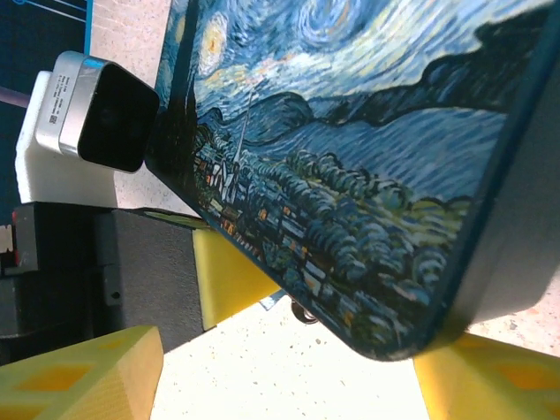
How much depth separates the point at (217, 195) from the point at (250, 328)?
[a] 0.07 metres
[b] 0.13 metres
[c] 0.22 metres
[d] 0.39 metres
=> [b]
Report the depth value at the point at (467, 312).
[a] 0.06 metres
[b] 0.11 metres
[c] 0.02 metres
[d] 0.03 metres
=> [a]
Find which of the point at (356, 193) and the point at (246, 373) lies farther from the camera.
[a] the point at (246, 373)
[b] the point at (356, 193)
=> [a]
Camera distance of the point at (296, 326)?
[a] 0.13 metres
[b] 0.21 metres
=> [b]
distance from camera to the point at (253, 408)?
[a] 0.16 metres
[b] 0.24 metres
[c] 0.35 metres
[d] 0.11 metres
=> [b]
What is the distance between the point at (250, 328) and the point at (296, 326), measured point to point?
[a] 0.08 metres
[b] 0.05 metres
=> [b]
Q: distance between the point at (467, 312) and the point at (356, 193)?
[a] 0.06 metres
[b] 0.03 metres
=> [b]
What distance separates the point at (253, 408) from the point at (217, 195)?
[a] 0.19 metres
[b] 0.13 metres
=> [a]
